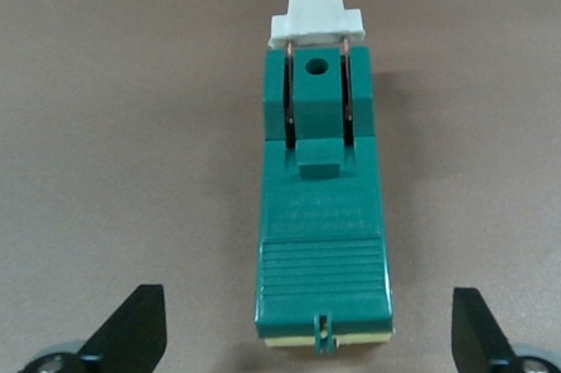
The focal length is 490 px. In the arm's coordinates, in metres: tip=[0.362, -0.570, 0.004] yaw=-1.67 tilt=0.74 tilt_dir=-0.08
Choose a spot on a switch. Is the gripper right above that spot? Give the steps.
Switch: at (320, 214)
Spot straight below the gripper: (308, 314)
Gap right in the image ≈ 0.005 m
Gap up in the image ≈ 0.028 m
Image right, in the arm's axes = (cos(yaw), sin(yaw)) = (cos(-1.67), sin(-1.67)) = (-0.099, -0.995)
Image up, in the arm's axes = (-sin(yaw), cos(yaw)) = (0.995, -0.099)
Move = gap right × image right + gap up × image up = 0.005 × (-0.099, -0.995) + 0.028 × (0.995, -0.099) = (0.027, -0.008) m
Target = tip + move = (0.362, -0.570) + (0.027, -0.008) = (0.389, -0.578) m
Distance to move = √(0.027² + (-0.008)²) = 0.028 m
Lined up (within 0.02 m)? 0.028 ≥ 0.02, so no
